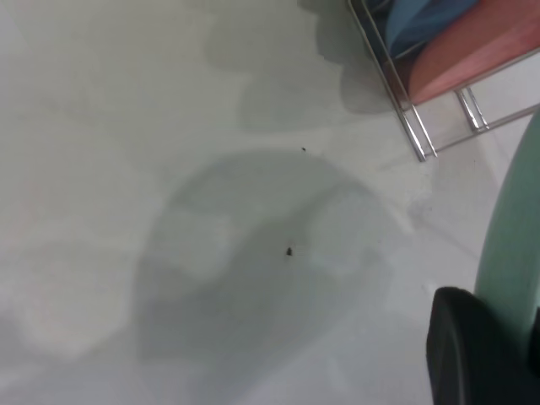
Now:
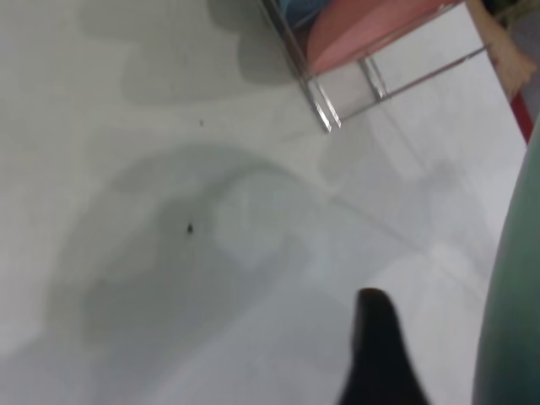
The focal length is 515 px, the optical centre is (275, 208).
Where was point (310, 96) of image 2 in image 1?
[406, 126]
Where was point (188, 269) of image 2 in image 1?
[286, 289]
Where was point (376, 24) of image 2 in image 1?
[485, 56]
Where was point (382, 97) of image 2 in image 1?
[479, 128]
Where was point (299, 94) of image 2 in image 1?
[396, 124]
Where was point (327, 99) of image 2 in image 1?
[424, 129]
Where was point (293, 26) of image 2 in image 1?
[394, 57]
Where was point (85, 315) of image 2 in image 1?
[193, 326]
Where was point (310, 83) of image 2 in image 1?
[408, 113]
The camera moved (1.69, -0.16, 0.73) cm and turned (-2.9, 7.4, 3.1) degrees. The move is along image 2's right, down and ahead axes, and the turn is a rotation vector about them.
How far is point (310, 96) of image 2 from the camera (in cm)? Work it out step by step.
Same point in image 1: (406, 126)
Lens distortion: small
With the camera's turn undone = (406, 126) rotated by (2.9, -7.4, -3.1) degrees = (333, 96)
Disparity in x = 333 − 310 = 23 px
Pixels from centre = 333 − 275 = 58 px
Depth = (focal length × move right − pixels from centre × move ahead) ÷ disparity = (515 × 1.69 − 58 × 0.73) ÷ 23 = (870.35 − 42.34) ÷ 23 = 828.01 ÷ 23 = 36.0 cm
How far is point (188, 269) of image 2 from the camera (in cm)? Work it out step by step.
Same point in image 1: (286, 289)
Lens distortion: small
With the camera's turn undone = (286, 289) rotated by (2.9, -7.4, -3.1) degrees = (223, 264)
Disparity in x = 223 − 188 = 35 px
Pixels from centre = 223 − 275 = -52 px
Depth = (focal length × move right − pixels from centre × move ahead) ÷ disparity = (515 × 1.69 − (-52) × 0.73) ÷ 35 = (870.35 − (-37.96)) ÷ 35 = 908.31 ÷ 35 = 26.0 cm
